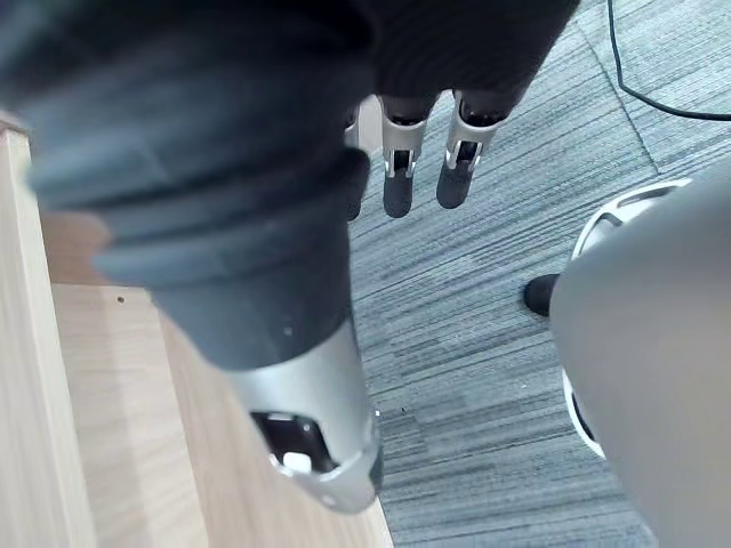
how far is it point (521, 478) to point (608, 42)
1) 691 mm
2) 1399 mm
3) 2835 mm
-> 1
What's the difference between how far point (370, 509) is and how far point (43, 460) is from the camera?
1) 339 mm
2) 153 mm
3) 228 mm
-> 1
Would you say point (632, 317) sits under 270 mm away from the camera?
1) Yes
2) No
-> 1
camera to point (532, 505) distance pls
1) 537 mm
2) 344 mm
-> 1
